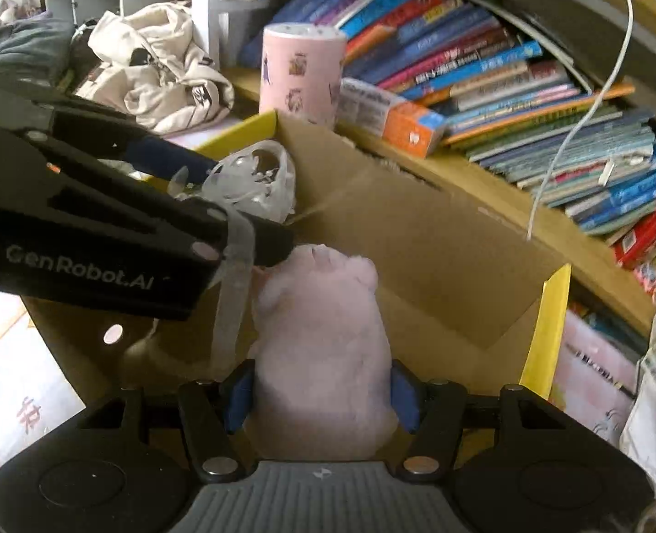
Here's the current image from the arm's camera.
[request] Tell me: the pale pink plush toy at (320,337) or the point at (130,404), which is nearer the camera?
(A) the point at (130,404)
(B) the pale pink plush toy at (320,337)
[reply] (A) the point at (130,404)
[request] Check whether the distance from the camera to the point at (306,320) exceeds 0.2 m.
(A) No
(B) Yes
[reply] (A) No
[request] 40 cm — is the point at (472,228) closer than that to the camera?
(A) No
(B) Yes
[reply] (B) Yes
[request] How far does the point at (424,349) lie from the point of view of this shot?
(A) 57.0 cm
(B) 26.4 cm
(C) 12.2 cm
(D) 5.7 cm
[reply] (B) 26.4 cm
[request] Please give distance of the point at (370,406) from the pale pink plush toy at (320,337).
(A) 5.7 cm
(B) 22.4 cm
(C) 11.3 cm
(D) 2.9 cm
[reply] (D) 2.9 cm
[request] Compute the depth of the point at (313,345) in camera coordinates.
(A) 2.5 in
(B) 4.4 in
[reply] (B) 4.4 in
